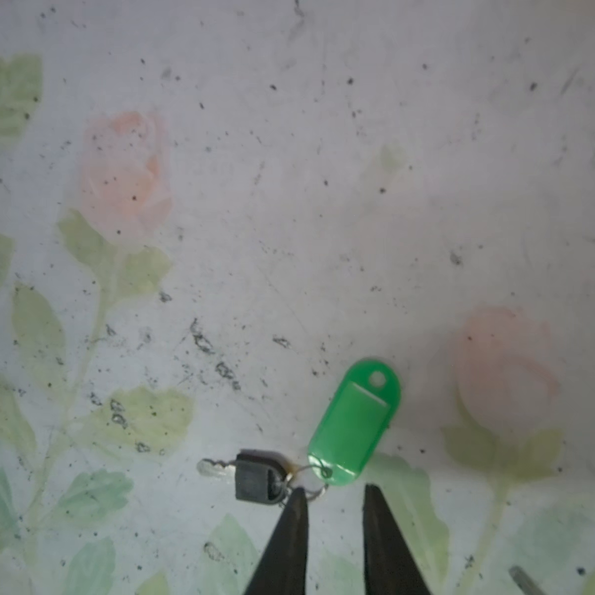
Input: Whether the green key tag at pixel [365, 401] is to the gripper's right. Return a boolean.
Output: true
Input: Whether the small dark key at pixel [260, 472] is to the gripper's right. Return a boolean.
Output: false
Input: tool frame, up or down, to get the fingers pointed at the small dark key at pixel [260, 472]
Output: down
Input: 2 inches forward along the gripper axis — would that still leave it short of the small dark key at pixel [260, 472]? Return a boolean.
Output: false
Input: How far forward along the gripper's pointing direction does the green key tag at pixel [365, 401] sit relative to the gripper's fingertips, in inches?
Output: 1.3 inches
